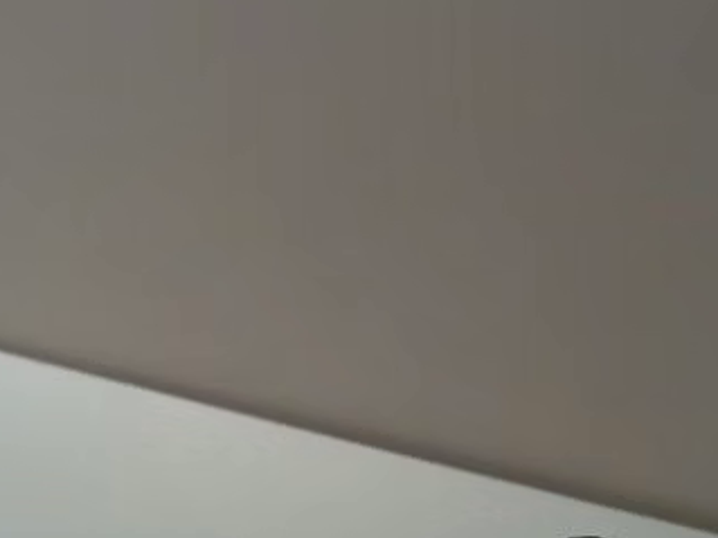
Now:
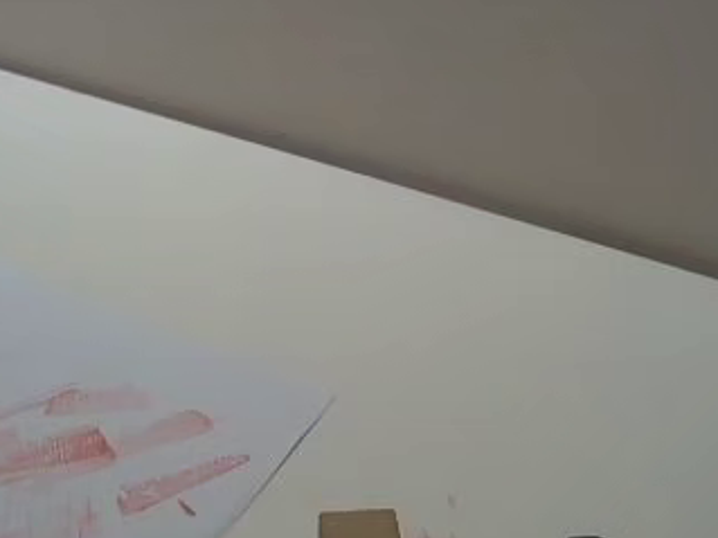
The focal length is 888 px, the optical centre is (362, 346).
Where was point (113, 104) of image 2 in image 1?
[78, 375]
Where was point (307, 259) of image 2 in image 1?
[257, 516]
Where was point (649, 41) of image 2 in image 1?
[525, 319]
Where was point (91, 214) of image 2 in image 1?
[67, 486]
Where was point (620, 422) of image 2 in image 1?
out of view
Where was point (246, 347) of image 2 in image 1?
out of view
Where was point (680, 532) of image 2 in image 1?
out of view
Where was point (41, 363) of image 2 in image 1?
out of view
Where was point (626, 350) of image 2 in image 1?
out of view
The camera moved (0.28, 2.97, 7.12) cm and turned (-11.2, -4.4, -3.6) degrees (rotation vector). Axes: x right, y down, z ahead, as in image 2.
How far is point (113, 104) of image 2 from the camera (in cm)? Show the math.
Same point in image 1: (78, 375)
Lens distortion: small
Without the rotation = (78, 375) rotated by (11.2, 4.4, 3.6) degrees = (152, 186)
Disparity in y = 186 − 104 = 82 px
Pixels from centre = 186 − 346 = -160 px
Depth = (focal length × move down − pixels from centre × move ahead) / disparity = (888 × 2.97 − (-160) × 7.12) / 82 = (2637.36 − (-1139.2)) / 82 = 3776.56 / 82 = 46.1 cm
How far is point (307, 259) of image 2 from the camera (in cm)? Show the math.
Same point in image 1: (257, 516)
Lens distortion: small
Without the rotation = (257, 516) rotated by (11.2, 4.4, 3.6) degrees = (322, 335)
Disparity in y = 335 − 259 = 76 px
Pixels from centre = 335 − 346 = -11 px
Depth = (focal length × move down − pixels from centre × move ahead) / disparity = (888 × 2.97 − (-11) × 7.12) / 76 = (2637.36 − (-78.32)) / 76 = 2715.68 / 76 = 35.7 cm
